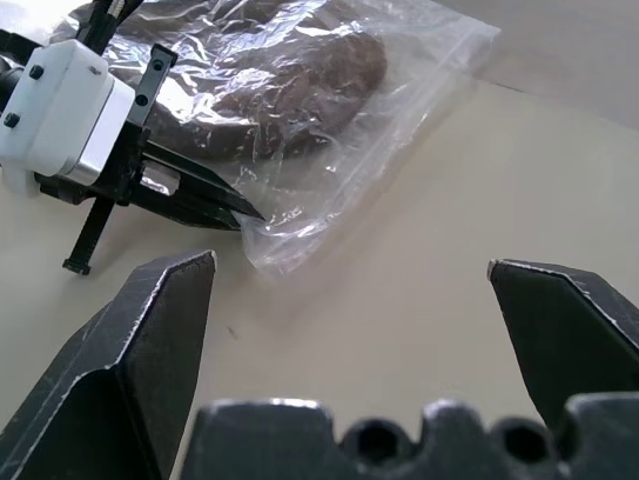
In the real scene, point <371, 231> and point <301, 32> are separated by 5.6 inches, point to point.
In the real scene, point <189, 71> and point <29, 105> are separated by 5.1 inches, point to point.
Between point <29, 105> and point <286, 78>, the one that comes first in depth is point <29, 105>.
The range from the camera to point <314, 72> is 11.1 inches.
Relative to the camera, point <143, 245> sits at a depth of 9.6 inches.
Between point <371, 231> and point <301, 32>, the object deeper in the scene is point <301, 32>.
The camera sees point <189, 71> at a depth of 11.0 inches.
